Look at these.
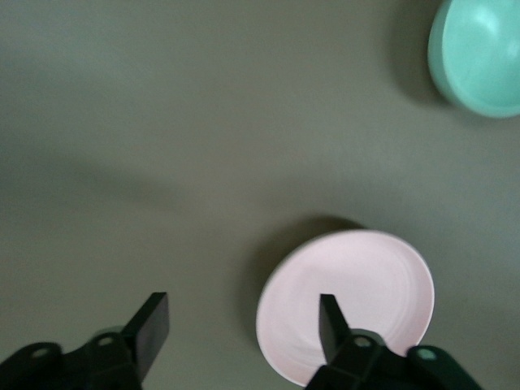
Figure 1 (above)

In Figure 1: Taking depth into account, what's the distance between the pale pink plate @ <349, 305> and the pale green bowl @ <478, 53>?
~11.6 inches.
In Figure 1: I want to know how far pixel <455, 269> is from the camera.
~14.9 inches.
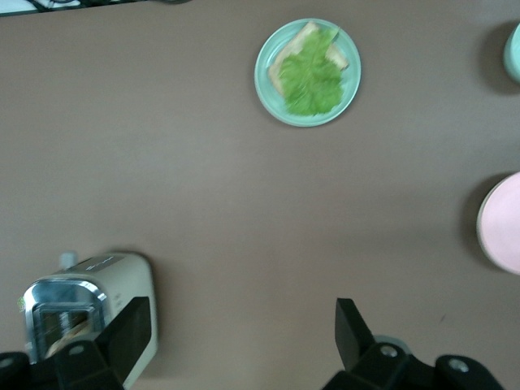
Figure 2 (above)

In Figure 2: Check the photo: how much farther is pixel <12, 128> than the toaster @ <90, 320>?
~6.4 inches.
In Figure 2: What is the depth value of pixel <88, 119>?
~26.3 inches.
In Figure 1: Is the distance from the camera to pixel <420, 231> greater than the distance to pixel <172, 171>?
Yes.
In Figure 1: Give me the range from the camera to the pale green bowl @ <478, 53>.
~12.3 inches.
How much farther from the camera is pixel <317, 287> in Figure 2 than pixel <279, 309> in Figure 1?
12.6 inches.
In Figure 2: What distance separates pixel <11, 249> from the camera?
~28.0 inches.
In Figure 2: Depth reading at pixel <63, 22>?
~25.8 inches.
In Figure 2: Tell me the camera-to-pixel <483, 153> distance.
~23.8 inches.
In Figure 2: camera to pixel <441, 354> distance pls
~25.4 inches.
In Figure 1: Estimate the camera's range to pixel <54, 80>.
~11.0 inches.
